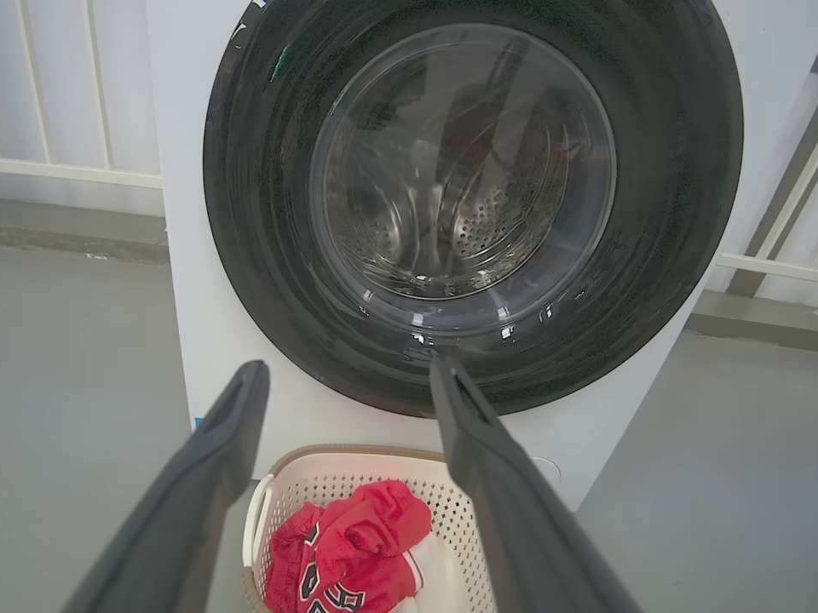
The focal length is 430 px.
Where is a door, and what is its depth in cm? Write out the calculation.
Location: (669, 169)
Edges: (207, 208), (730, 208)
Size in the image = 730 − 207 = 523 px
Physical size ≈ 46.4 cm
Distance from the camera = focal length × physical size / size in the image = 430 × 46.4 / 523 = 38.1 cm
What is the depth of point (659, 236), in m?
0.381
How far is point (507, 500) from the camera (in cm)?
7.3
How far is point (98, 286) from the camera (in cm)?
111.9
